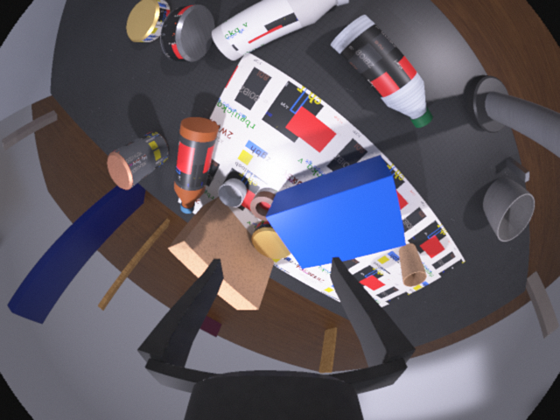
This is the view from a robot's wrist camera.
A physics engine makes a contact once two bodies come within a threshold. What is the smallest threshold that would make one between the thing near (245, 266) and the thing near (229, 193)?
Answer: ~0.019 m
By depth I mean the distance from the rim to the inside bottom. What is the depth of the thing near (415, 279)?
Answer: ~0.072 m
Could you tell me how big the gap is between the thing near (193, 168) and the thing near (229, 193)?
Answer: ~0.027 m
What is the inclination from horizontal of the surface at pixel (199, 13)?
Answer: ~90 degrees
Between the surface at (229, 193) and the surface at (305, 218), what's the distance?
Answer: ~0.167 m
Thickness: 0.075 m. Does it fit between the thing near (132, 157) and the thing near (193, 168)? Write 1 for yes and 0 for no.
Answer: 0
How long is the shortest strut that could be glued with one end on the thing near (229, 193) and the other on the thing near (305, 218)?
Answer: ~0.055 m
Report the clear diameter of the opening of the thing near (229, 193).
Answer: ~0.045 m
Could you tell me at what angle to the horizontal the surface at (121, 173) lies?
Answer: ~0 degrees
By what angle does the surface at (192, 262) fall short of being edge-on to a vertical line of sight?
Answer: ~90 degrees
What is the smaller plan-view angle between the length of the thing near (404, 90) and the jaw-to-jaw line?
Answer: ~42 degrees
